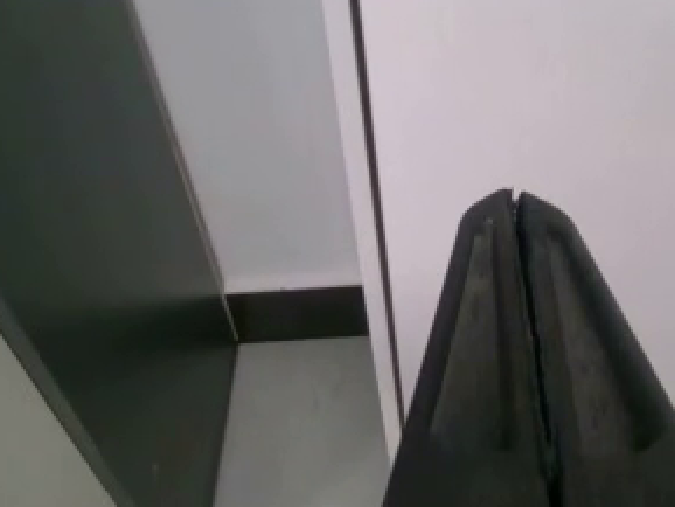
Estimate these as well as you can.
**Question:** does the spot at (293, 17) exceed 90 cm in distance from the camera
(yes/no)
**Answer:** no

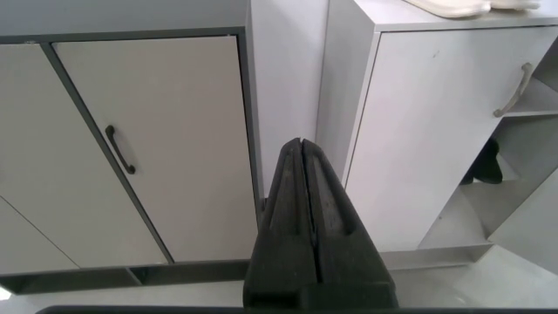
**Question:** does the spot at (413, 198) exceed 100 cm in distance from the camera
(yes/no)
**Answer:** no

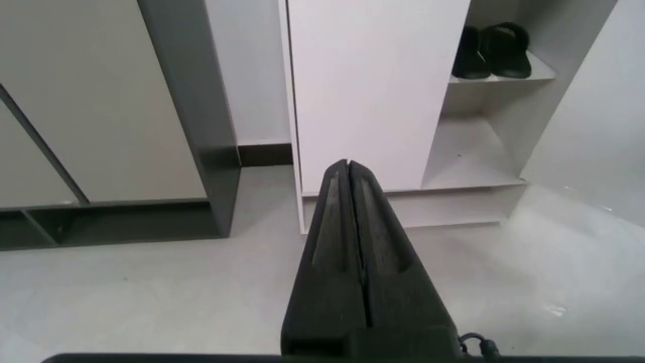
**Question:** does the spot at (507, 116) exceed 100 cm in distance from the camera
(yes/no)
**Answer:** no

